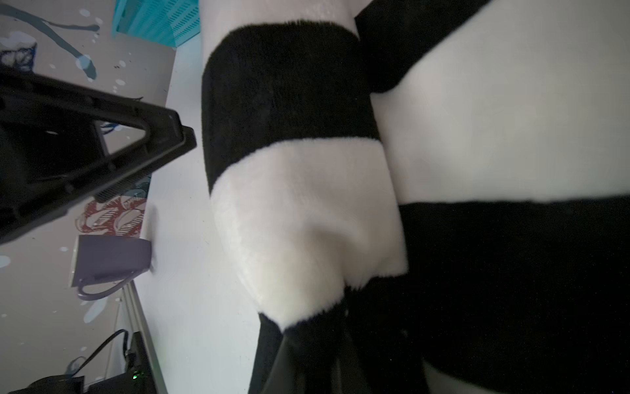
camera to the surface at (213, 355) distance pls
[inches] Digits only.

9.2

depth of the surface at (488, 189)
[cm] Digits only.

8.7

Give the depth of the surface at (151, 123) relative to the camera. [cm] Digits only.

13.4

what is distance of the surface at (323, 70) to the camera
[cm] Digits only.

11.1

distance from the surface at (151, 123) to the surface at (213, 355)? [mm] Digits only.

223

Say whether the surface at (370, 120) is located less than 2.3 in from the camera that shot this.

No.

